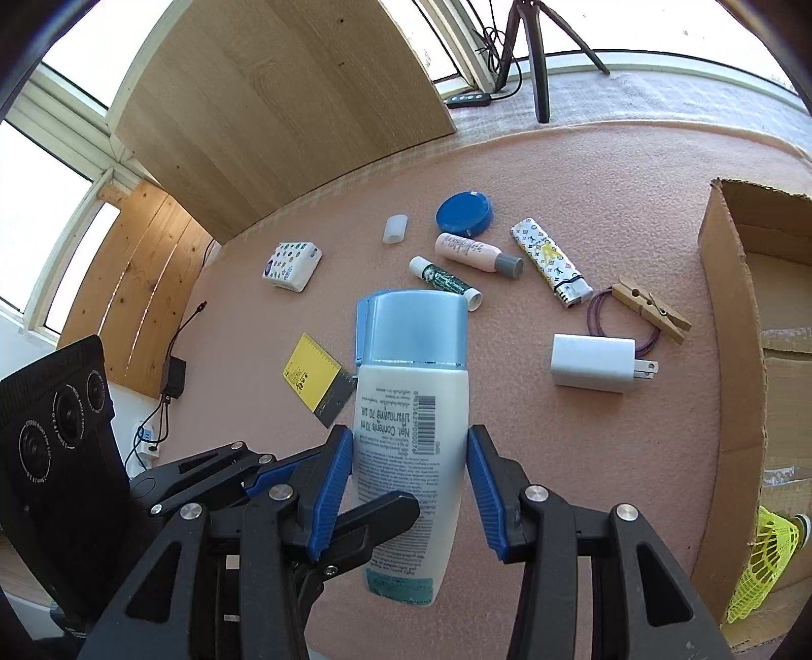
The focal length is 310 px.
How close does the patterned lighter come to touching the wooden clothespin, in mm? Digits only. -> 14
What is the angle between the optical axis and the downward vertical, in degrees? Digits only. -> 39
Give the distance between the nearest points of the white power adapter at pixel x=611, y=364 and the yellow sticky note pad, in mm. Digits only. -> 177
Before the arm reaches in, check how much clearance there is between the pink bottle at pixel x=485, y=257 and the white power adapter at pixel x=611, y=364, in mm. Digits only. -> 67
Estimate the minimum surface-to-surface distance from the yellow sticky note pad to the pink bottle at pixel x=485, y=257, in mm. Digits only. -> 127
